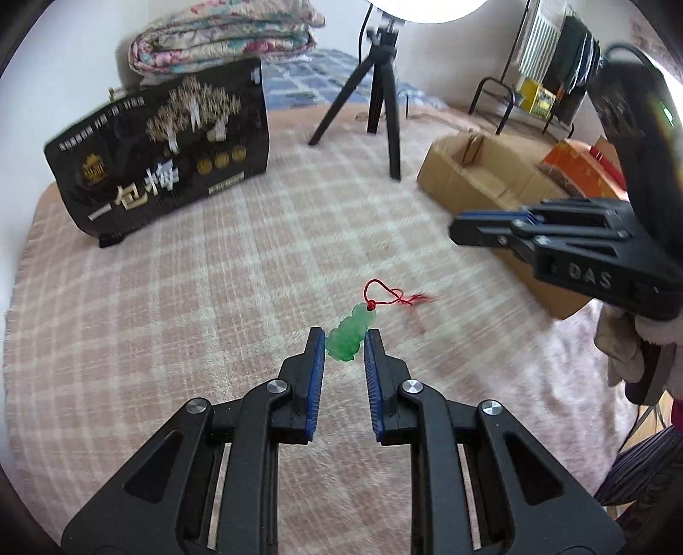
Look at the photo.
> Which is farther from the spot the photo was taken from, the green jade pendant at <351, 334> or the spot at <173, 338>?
the spot at <173, 338>
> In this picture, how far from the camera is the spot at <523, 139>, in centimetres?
158.4 cm
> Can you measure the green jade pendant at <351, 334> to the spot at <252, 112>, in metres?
0.241 m
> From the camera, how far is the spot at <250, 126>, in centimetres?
23.6 cm
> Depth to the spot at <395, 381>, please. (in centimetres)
8.2 cm
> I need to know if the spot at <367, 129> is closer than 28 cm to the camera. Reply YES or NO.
NO
